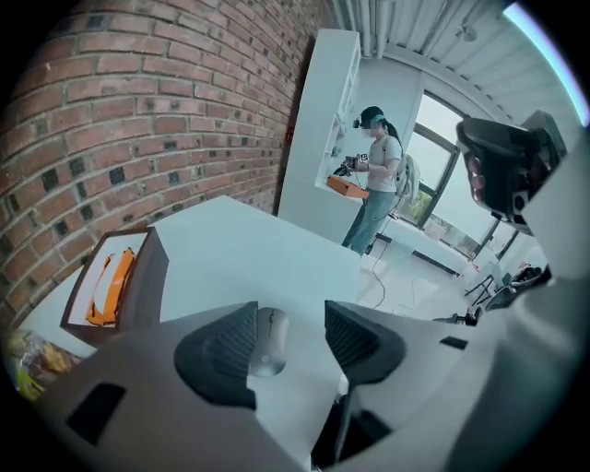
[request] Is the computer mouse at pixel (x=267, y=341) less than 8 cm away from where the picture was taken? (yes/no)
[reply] No
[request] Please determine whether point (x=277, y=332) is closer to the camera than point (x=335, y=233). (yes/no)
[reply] Yes
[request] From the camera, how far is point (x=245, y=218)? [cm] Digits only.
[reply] 45.0
